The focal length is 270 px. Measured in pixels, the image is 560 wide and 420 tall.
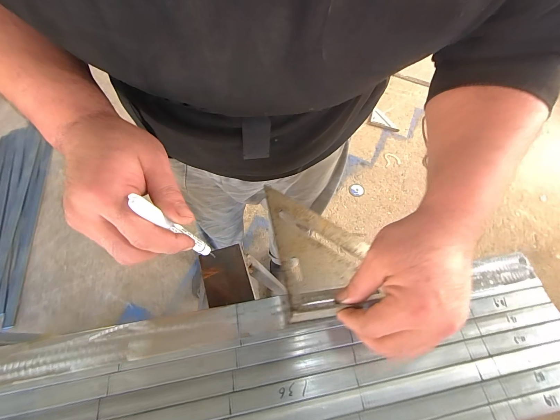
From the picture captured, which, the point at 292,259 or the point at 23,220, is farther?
the point at 23,220

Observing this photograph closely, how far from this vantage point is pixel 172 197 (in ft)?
0.746

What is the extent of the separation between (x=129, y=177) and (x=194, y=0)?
132 millimetres

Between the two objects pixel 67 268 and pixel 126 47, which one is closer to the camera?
pixel 126 47

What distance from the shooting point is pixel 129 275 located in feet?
3.840

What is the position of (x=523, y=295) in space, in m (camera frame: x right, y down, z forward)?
(0.305, 0.107, 0.342)

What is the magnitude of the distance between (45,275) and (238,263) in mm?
1239

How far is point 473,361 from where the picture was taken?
307 mm

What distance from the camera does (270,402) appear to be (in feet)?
0.923

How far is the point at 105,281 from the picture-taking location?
45.31 inches

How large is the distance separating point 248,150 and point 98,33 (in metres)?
0.165

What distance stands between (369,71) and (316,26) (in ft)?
0.190

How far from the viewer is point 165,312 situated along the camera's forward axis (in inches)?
43.91

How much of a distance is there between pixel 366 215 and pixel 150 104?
120.1 centimetres

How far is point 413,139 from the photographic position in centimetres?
163.5

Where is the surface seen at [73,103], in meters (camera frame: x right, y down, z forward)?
(-0.178, -0.092, 0.235)

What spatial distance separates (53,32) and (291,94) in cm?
18.8

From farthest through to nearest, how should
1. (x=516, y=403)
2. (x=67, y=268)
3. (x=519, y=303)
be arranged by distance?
(x=67, y=268)
(x=519, y=303)
(x=516, y=403)

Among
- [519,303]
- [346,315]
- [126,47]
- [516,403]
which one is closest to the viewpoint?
[126,47]

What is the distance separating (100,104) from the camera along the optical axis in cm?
24.6

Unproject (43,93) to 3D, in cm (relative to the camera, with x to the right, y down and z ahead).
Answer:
(-20.1, -9.9, 23.3)

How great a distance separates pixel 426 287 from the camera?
21.2 centimetres

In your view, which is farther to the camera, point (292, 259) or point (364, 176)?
point (364, 176)
